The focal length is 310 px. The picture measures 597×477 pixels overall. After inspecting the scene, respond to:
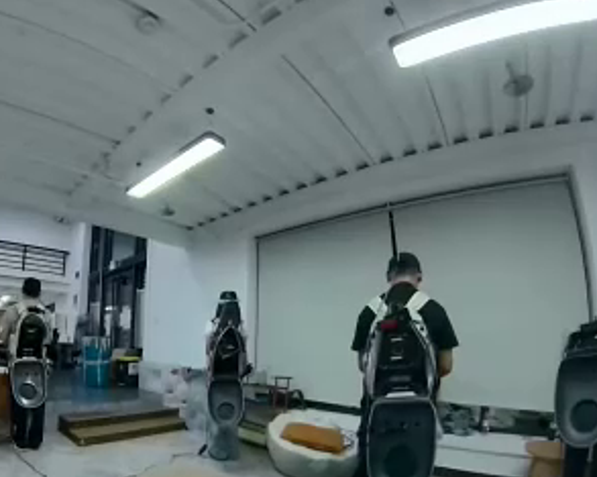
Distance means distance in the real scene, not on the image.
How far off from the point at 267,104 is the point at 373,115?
3.062 ft

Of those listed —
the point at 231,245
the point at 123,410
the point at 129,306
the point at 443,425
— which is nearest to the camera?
the point at 443,425

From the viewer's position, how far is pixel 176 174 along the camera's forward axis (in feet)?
9.054

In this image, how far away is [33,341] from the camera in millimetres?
2049

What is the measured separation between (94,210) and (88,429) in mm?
2951

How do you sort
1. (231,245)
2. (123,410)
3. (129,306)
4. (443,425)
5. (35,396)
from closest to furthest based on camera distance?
(35,396) → (443,425) → (123,410) → (231,245) → (129,306)

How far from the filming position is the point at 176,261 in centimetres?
520.6

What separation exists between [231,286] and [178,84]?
2870mm

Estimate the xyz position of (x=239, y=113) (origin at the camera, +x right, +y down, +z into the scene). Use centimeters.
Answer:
(-44.9, -109.0, 268.8)

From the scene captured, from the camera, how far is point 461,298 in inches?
122.44

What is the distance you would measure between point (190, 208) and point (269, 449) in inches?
133.10

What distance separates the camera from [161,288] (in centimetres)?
524.5

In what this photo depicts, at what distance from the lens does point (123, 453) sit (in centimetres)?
216.1

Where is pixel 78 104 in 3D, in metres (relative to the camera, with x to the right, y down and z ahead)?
(-1.667, -1.247, 2.133)

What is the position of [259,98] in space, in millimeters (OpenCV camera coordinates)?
(-257, -1142, 2569)

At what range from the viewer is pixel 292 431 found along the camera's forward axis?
2593 mm

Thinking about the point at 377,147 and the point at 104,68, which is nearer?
the point at 104,68

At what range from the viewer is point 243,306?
421.0cm

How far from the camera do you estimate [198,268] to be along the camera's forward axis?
15.924 feet

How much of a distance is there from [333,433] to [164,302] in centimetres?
382.5

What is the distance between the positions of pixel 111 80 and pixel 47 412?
4.018 m

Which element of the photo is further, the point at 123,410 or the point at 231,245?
the point at 231,245
